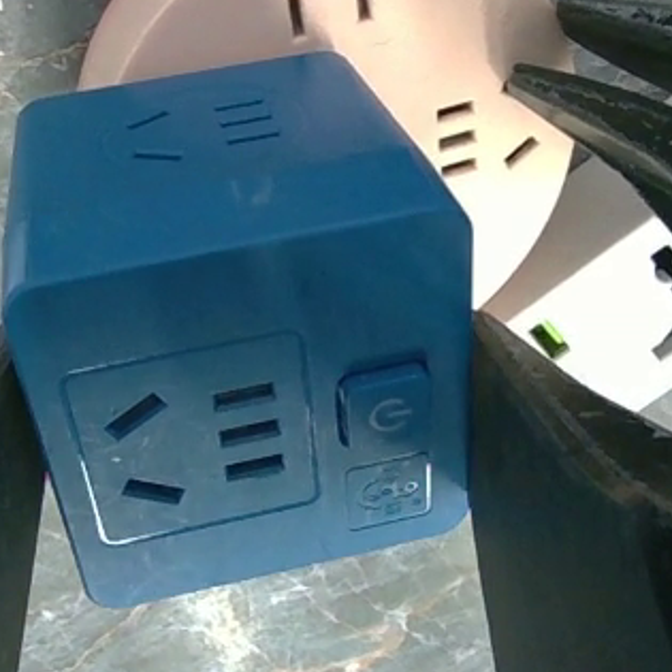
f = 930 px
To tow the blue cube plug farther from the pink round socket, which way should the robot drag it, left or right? left
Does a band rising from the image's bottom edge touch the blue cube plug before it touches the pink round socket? yes
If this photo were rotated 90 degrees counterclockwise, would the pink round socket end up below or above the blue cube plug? above
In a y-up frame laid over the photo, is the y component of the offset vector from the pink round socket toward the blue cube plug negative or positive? negative
